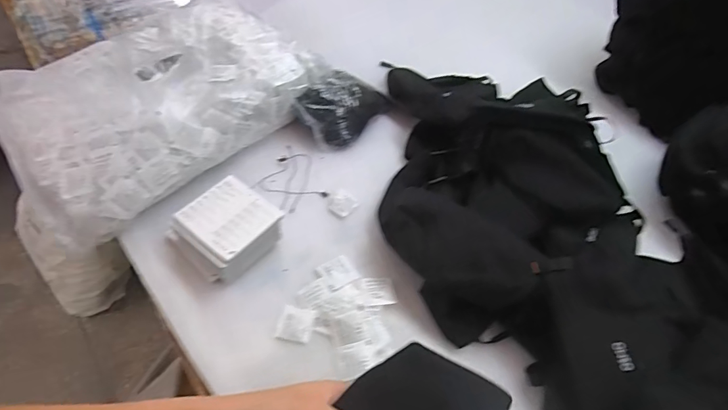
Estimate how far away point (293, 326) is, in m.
0.513
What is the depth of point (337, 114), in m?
0.689
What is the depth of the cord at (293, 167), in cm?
65.7
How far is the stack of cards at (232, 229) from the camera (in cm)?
56.4
